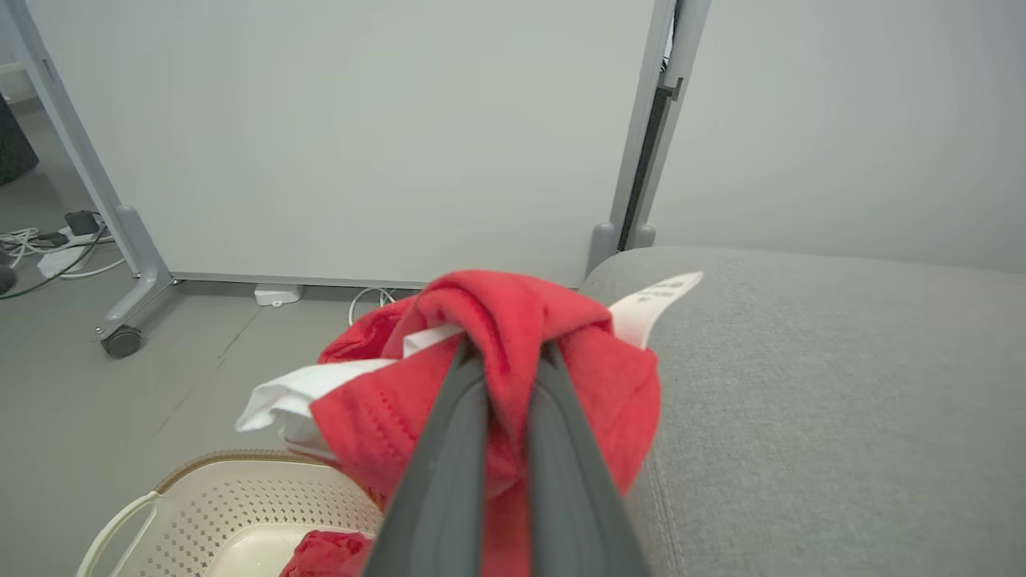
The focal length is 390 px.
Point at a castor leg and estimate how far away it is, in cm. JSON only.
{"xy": [121, 337], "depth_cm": 71.5}
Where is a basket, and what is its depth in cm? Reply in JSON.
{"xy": [217, 497], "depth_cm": 44.9}
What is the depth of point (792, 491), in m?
0.23
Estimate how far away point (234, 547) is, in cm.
47.5
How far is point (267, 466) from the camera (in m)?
0.44
